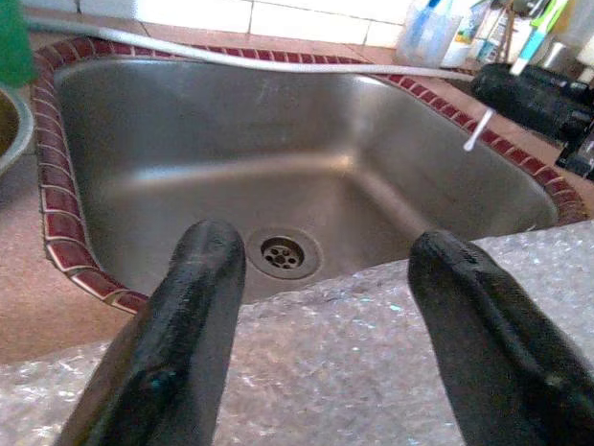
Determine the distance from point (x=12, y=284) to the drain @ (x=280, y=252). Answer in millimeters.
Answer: 310mm
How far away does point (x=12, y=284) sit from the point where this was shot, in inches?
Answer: 5.9in
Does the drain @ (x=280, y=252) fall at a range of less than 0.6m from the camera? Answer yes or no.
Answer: yes
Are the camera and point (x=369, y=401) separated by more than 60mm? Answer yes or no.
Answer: yes
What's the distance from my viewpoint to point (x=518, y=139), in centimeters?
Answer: 43.4cm
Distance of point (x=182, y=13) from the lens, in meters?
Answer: 0.452m
